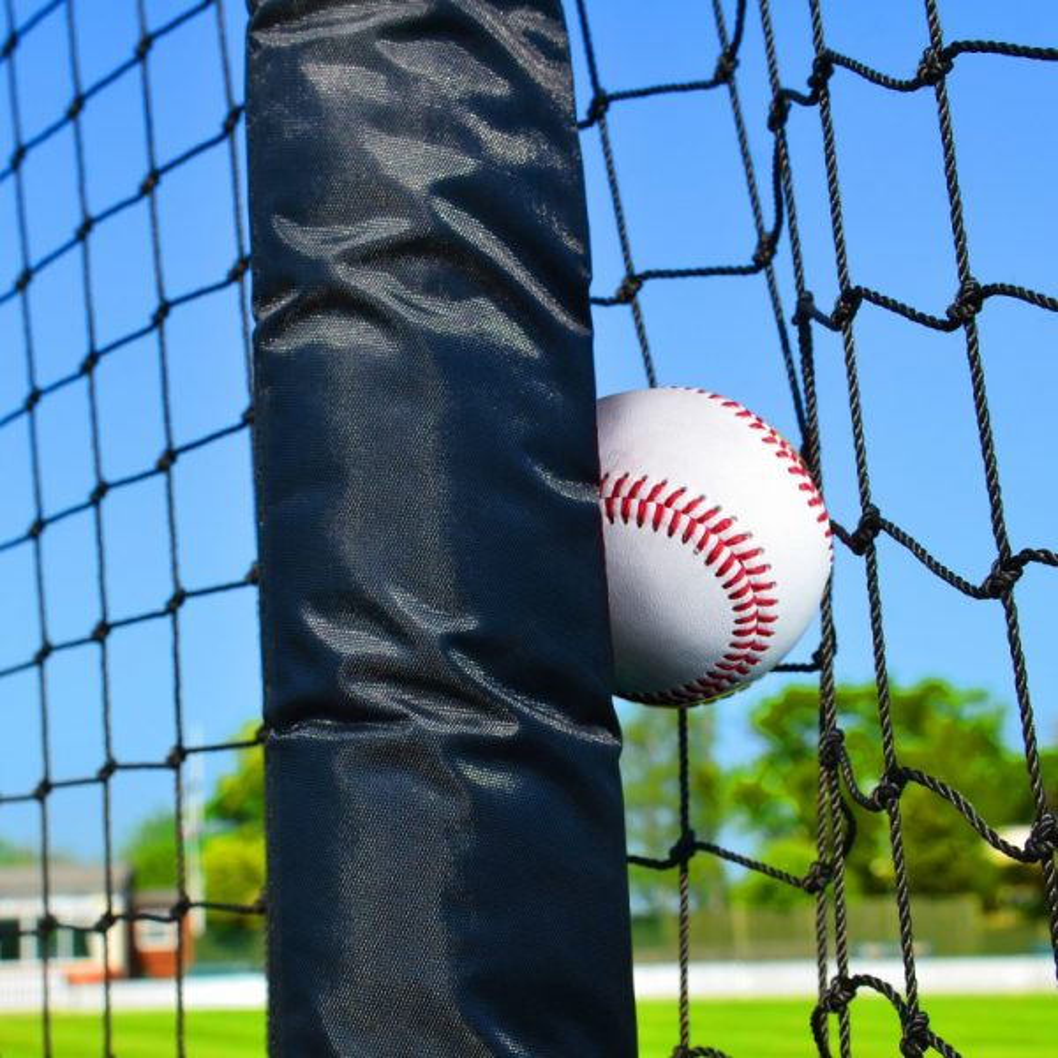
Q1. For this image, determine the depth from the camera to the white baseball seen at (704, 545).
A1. 58.1cm.

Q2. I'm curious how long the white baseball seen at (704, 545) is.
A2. 7.3cm.

